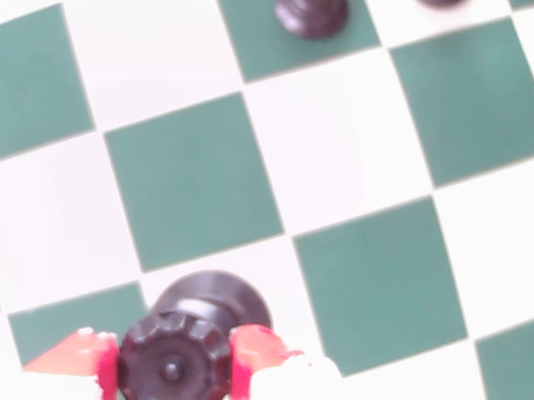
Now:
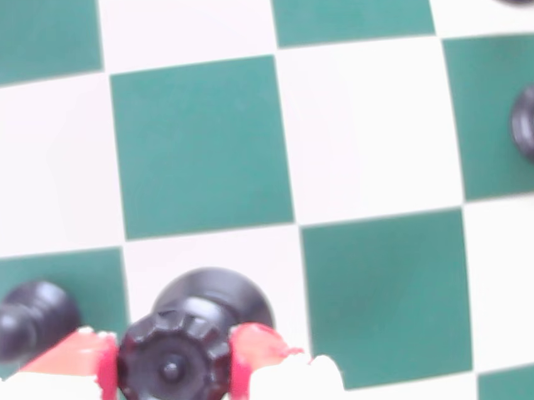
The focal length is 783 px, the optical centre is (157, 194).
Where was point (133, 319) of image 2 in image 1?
out of view
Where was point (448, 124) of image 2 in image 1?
[215, 23]
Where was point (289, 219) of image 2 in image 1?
[89, 128]
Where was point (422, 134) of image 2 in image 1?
[192, 37]
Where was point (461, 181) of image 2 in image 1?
[234, 68]
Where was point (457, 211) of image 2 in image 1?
[234, 94]
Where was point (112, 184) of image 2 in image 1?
out of view
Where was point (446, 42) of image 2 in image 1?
out of view
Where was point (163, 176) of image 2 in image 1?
out of view
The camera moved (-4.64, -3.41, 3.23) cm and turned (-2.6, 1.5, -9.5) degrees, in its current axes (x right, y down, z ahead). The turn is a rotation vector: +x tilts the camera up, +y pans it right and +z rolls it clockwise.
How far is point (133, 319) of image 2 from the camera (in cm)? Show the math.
Same point in image 1: out of view, so can't triangulate
Depth ~ 16.6 cm
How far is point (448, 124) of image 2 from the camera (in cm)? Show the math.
Same point in image 1: (215, 23)
Lens distortion: too large to triangulate
Depth ~ 15.9 cm
